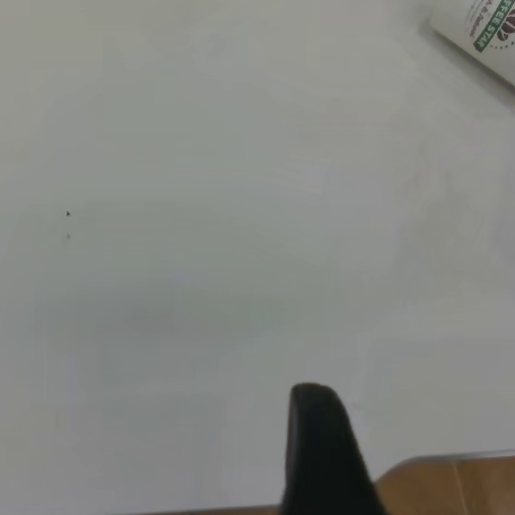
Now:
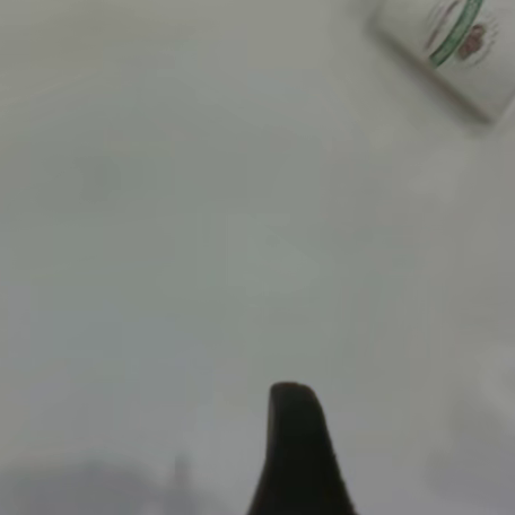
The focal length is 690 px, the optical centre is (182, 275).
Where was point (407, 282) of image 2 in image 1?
[451, 225]
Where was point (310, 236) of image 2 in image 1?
[362, 182]
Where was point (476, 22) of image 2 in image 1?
[514, 6]
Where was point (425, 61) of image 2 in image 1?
[471, 49]
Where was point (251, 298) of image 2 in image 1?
[305, 227]
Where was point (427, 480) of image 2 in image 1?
[467, 392]
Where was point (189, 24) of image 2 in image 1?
[264, 19]
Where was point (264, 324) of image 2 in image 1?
[316, 249]
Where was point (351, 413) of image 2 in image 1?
[395, 328]
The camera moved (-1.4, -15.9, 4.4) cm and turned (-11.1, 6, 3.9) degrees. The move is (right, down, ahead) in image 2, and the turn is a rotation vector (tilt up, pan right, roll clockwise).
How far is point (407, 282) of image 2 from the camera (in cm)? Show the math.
Match in image 1: (451, 225)
Lens distortion: small
Corrected for the turn = (451, 225) rotated by (11.1, -6, -3.9) degrees = (370, 75)
Disparity in y = 75 − 282 = -207 px
Pixels from centre = 75 − 275 = -200 px
Depth = (focal length × move down − pixels from centre × move ahead) / disparity = (690 × (-15.9) − (-200) × 4.4) / (-207) = (-10971 − (-880)) / (-207) = -10091 / (-207) = 48.7 cm
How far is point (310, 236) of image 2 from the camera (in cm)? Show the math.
Match in image 1: (362, 182)
Lens distortion: small
Corrected for the turn = (362, 182) rotated by (11.1, -6, -3.9) degrees = (282, 34)
Disparity in y = 34 − 236 = -202 px
Pixels from centre = 34 − 275 = -241 px
Depth = (focal length × move down − pixels from centre × move ahead) / disparity = (690 × (-15.9) − (-241) × 4.4) / (-202) = (-10971 − (-1060.4)) / (-202) = -9910.6 / (-202) = 49.1 cm
